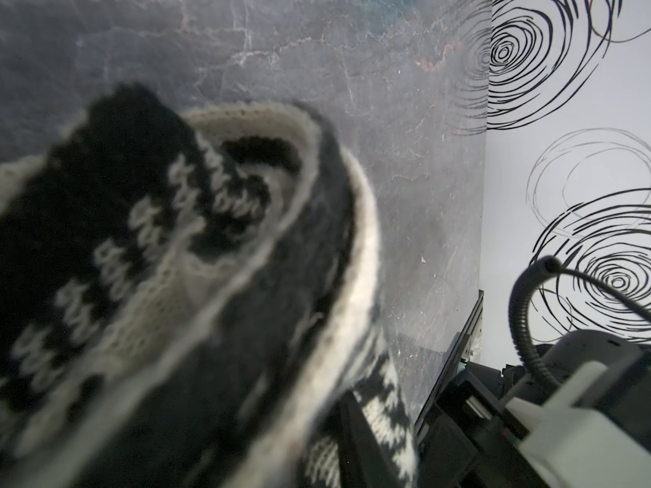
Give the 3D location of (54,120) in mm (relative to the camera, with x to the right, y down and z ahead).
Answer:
(-68, -29, 66)

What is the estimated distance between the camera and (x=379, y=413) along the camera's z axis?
0.307ft

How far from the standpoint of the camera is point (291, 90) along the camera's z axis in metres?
0.132

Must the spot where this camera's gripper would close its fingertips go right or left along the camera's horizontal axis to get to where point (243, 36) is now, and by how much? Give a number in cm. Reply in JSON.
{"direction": "left", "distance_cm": 3.0}

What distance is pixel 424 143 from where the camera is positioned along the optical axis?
0.291 meters

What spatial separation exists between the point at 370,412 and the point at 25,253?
0.101 metres

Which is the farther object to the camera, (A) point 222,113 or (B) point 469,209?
(B) point 469,209

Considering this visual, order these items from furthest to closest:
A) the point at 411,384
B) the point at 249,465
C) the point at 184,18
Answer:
the point at 411,384
the point at 184,18
the point at 249,465

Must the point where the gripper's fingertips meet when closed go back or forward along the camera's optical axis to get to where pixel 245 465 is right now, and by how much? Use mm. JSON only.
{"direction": "back", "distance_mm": 35}

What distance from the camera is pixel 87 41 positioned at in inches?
2.78

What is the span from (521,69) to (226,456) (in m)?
0.805

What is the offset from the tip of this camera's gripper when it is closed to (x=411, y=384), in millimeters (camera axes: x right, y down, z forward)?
(103, 102, 224)

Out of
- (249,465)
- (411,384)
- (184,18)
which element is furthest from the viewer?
(411,384)

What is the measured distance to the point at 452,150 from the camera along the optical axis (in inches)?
15.08

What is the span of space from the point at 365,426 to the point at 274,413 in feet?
0.084

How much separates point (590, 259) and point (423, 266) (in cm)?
51.5

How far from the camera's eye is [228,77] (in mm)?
105

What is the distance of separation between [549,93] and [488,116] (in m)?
0.109

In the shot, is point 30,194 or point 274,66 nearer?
point 30,194

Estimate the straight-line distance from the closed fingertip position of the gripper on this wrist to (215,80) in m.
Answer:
0.114

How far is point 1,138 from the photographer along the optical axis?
0.194ft

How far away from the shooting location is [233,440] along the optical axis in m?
0.062

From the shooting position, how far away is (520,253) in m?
0.662

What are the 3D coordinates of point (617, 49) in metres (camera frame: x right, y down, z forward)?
(0.534, -0.336, 0.525)

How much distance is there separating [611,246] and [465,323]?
0.319 metres

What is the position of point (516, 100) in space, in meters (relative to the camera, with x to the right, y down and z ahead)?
(0.418, -0.295, 0.618)

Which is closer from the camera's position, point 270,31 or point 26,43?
point 26,43
